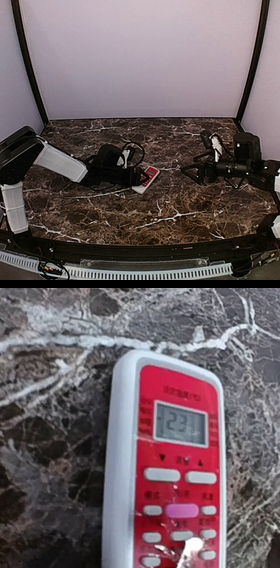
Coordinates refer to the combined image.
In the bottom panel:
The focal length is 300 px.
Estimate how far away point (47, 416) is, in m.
0.107
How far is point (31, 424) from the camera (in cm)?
10.3
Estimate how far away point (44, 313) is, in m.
0.118
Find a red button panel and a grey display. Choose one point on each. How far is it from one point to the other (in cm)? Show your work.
Red button panel: pixel (165, 508), depth: about 10.5 cm
Grey display: pixel (181, 424), depth: about 12.2 cm
Gap in the image plane: about 3.0 cm
Depth gap = 12.2 - 10.5 = 1.7 cm
Straight-line distance = sqrt(gap in the image plane^2 + depth gap^2) = sqrt(3.0^2 + 1.7^2) = 3.4 cm
